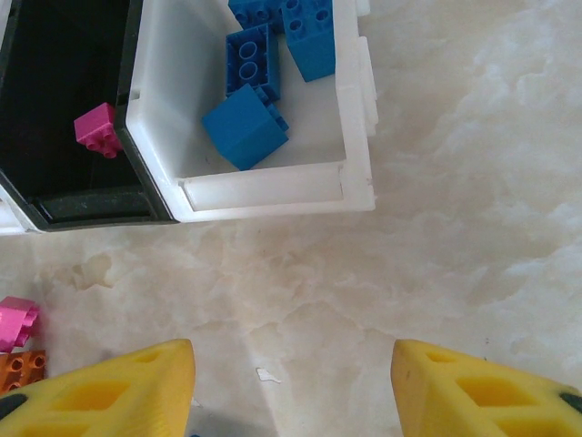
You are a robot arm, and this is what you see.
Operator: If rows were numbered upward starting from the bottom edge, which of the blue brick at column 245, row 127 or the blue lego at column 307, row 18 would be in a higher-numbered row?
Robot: the blue lego
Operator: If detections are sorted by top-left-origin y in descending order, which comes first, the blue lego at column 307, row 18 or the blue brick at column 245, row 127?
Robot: the blue brick
